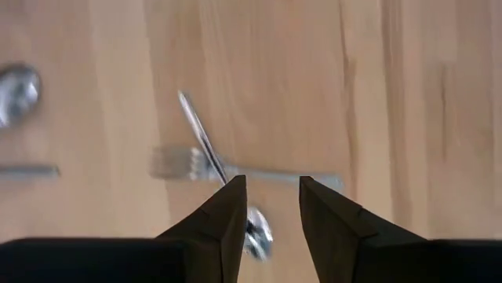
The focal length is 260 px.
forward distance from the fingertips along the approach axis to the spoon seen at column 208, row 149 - 12.3cm
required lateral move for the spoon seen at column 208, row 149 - Left
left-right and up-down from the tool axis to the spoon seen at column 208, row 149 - 5.2cm to the left and 3.0cm down
